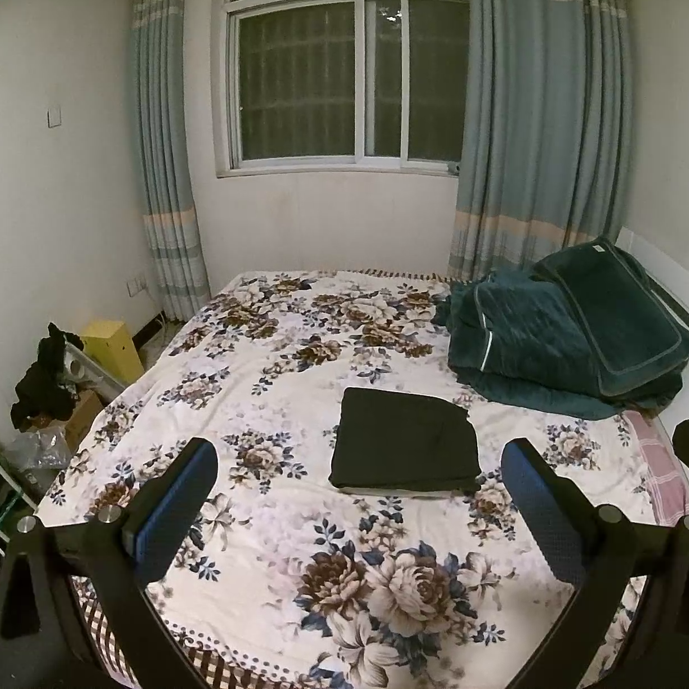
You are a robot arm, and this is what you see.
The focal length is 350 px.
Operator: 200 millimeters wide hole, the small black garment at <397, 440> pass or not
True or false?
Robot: false
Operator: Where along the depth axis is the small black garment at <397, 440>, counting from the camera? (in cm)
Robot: It's about 75.9 centimeters away.
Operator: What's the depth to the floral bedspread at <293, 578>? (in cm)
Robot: Somewhere near 57.2 centimeters.
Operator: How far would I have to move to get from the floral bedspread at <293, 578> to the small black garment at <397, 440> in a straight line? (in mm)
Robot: Best guess: 385 millimeters.
